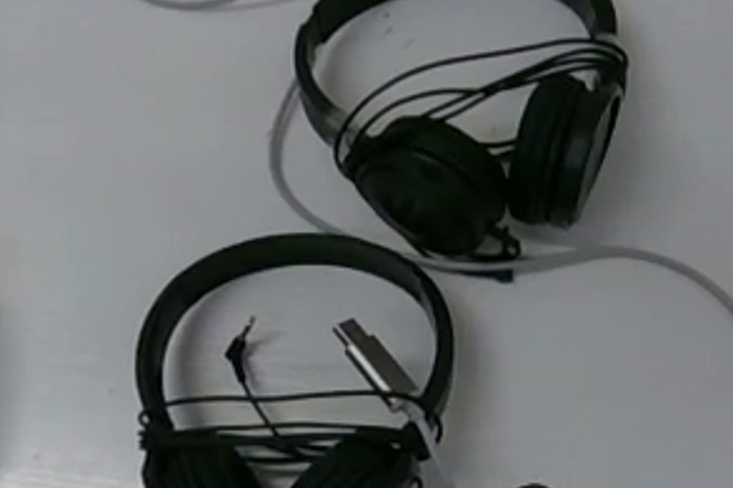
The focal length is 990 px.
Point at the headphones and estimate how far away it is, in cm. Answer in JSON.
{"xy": [444, 186], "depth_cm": 43.5}
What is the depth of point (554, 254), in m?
0.471
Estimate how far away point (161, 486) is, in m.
0.434
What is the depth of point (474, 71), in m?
0.507
